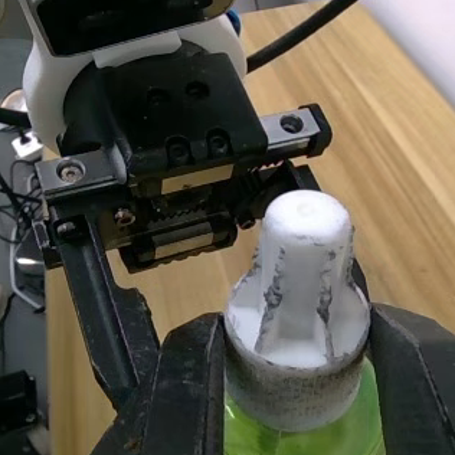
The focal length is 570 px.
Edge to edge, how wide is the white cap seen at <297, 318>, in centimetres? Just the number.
2.4
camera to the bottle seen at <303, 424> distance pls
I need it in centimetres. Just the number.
9.9
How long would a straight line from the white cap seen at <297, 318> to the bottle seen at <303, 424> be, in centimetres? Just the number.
2.2
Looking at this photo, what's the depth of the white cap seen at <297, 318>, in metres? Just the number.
0.090
